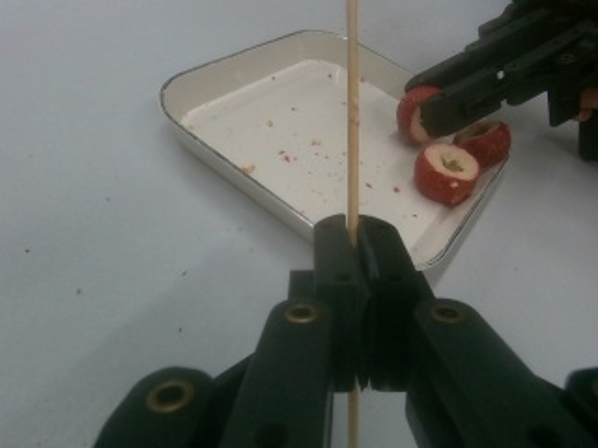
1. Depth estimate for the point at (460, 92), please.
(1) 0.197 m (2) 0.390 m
(1)
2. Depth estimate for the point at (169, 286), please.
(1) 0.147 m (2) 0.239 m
(1)
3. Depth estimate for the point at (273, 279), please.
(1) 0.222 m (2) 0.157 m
(2)
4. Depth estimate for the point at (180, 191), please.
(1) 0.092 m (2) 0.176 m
(2)
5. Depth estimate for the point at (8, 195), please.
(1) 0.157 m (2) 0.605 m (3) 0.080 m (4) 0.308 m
(1)
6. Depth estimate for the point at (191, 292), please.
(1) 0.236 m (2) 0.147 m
(2)
